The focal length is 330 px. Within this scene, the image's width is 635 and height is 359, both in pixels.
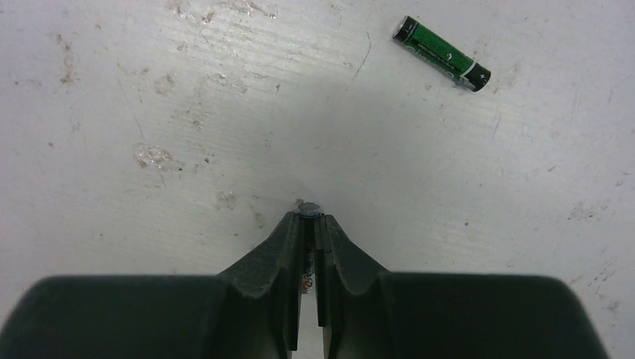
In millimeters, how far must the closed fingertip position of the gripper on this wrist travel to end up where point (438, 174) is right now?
64

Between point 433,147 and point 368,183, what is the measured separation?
34mm

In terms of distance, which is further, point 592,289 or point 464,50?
point 592,289

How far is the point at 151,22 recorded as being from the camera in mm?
128

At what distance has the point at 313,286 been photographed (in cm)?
15.7

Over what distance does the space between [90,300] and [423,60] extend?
14.1cm

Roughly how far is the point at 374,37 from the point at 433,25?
0.083 feet

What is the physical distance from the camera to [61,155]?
0.14m

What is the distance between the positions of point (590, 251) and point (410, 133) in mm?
116

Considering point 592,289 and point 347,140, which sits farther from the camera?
point 592,289

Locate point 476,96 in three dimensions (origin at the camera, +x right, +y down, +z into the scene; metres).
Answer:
(0.071, -0.036, 0.143)

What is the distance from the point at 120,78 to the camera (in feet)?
0.44

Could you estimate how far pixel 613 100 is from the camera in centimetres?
14.7

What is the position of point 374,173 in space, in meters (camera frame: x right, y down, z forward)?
(0.027, -0.003, 0.149)

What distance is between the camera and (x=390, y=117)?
143 mm

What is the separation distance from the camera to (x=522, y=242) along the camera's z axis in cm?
16.2

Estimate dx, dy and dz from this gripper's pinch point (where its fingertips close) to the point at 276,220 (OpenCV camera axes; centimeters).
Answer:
(-1.5, 0.1, 0.3)

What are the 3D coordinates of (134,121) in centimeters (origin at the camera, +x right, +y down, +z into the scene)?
(-7.7, -2.4, 13.7)

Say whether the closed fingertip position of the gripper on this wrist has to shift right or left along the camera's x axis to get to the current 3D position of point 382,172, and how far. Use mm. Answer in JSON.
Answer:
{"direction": "right", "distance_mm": 34}

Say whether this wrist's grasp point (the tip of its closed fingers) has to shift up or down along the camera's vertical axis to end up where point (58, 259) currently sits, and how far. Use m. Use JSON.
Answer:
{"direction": "down", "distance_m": 0.020}

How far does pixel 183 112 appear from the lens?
5.42 inches

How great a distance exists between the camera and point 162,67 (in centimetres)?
13.3

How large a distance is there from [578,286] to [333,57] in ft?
0.57

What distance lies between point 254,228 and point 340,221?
0.04 metres
